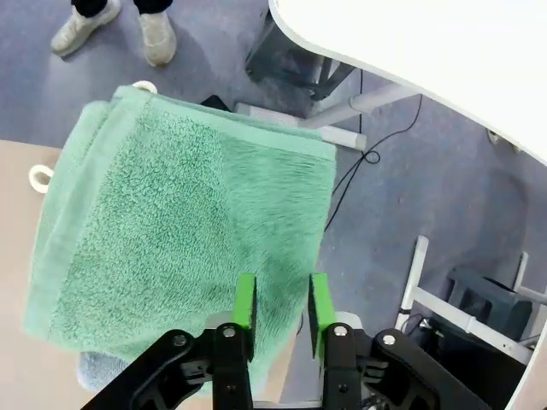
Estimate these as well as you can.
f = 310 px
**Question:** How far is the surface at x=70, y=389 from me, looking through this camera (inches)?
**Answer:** 8.1 inches

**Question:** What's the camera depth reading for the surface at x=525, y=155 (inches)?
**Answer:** 58.5 inches

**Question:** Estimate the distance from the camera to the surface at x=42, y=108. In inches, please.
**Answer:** 34.8 inches

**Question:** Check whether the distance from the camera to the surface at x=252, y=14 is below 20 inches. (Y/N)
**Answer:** N

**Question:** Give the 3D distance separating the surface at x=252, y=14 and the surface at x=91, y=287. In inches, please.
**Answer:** 46.9 inches

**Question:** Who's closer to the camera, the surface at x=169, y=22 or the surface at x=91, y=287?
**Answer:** The surface at x=91, y=287

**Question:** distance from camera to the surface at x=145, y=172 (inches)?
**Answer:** 6.4 inches

